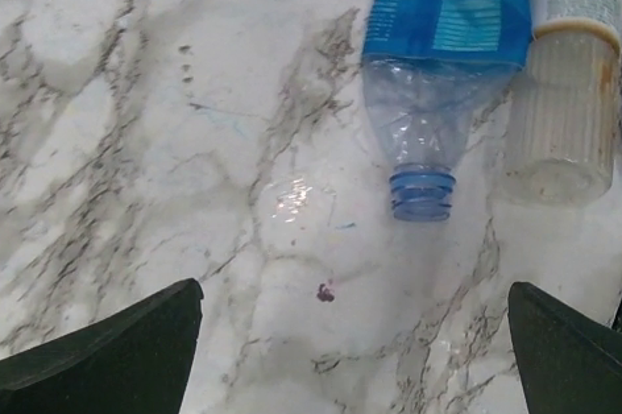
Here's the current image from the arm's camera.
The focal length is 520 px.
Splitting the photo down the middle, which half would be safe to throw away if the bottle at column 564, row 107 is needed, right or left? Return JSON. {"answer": "left"}
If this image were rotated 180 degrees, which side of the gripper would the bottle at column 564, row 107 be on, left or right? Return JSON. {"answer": "left"}
